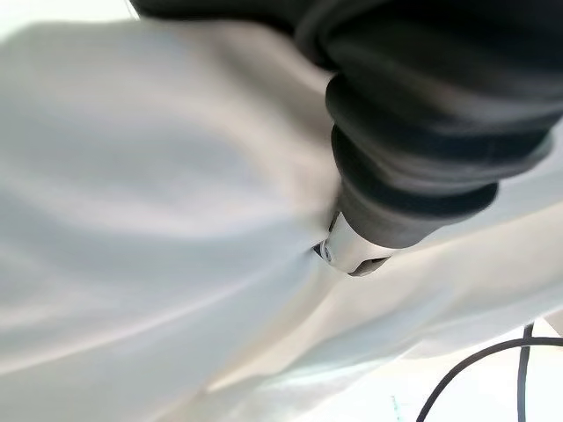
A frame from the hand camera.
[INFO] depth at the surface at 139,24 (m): 0.099
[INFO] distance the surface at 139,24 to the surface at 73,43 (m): 0.029
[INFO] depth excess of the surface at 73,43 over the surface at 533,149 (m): 0.035
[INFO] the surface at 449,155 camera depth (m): 0.065
